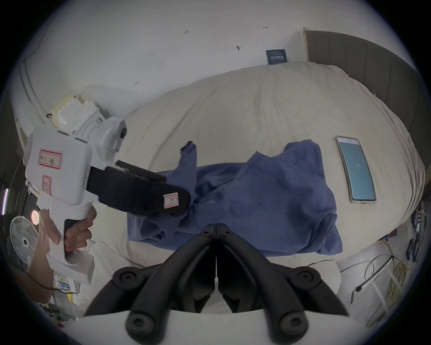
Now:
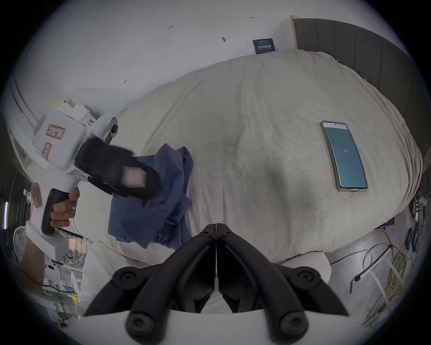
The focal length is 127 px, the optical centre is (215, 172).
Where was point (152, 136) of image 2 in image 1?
[167, 139]
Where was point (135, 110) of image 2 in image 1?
[147, 112]
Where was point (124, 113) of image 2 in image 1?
[134, 114]
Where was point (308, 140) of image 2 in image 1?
[324, 154]
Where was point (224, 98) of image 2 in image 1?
[242, 107]
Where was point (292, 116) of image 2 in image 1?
[308, 129]
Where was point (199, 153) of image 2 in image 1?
[219, 160]
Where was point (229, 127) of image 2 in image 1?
[249, 136]
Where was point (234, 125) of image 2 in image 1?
[254, 135]
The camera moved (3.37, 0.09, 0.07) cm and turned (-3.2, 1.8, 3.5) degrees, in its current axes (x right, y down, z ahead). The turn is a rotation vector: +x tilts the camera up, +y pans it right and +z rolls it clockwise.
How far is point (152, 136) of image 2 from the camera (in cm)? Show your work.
In image 1: (167, 139)
Lens distortion: too large to triangulate
Estimated depth: about 39.4 cm
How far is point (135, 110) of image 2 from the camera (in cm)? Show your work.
In image 1: (147, 112)
Lens distortion: too large to triangulate
Estimated depth: about 71.9 cm
